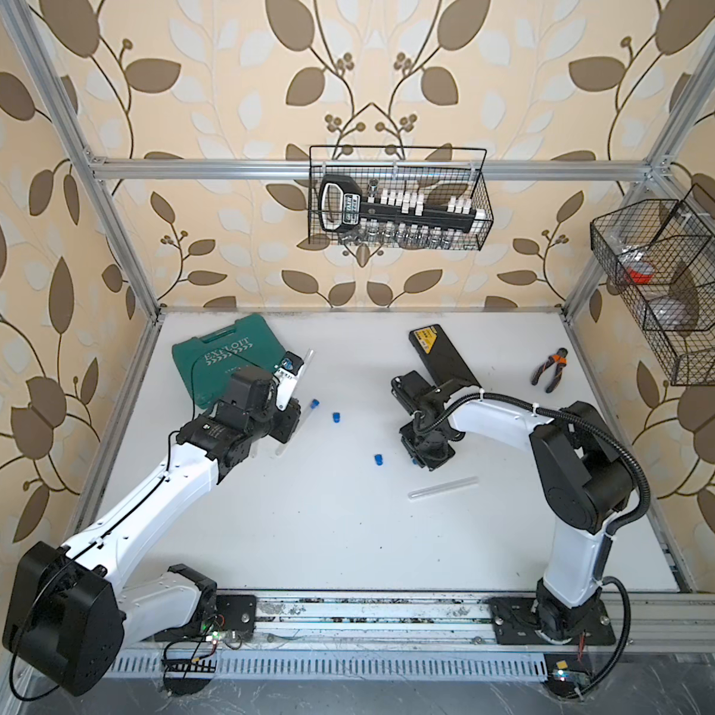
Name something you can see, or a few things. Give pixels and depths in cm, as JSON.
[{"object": "clear test tube", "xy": [473, 479], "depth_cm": 92.5}, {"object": "black flat tool case", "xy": [438, 356], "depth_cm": 110.0}, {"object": "green plastic tool case", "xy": [208, 366], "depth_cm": 105.0}]
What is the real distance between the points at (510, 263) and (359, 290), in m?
0.40
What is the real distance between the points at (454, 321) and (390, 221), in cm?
44.3
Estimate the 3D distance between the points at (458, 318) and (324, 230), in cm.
50.7
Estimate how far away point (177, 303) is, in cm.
125.8
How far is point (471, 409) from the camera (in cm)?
65.1
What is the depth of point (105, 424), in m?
1.06
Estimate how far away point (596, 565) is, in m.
0.59
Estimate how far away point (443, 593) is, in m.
0.79
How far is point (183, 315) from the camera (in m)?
1.23
